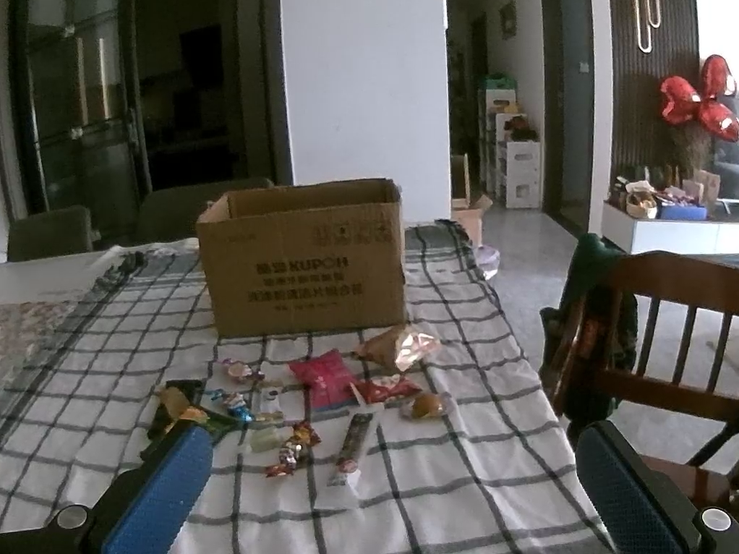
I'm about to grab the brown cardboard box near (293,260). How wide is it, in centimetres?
22.5cm.
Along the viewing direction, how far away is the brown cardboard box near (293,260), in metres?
0.479m.
